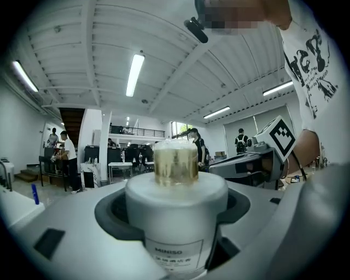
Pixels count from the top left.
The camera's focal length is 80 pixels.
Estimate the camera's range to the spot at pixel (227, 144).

4.8 meters

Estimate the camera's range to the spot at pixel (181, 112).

4.1 meters

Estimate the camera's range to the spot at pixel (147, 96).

2.7 meters

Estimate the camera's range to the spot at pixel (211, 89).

2.5 meters

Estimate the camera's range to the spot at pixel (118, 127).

8.0 meters

